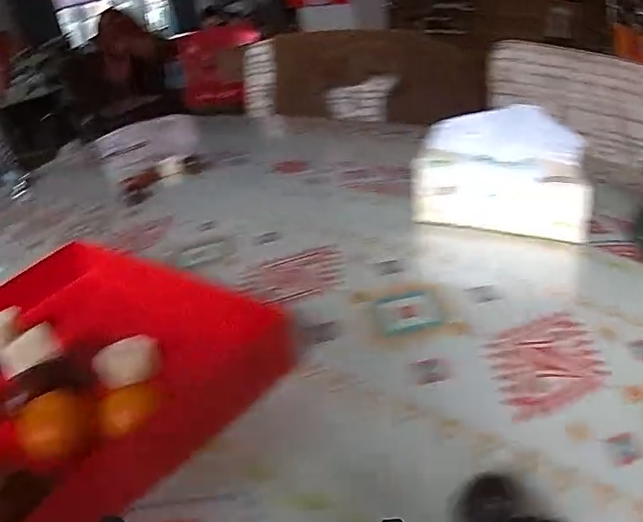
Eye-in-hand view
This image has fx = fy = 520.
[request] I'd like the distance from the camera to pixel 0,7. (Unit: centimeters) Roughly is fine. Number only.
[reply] 418
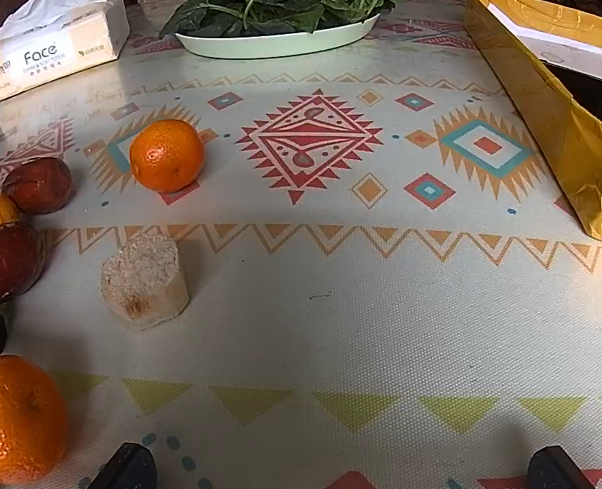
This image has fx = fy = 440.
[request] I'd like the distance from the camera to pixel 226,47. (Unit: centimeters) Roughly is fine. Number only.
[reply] 30
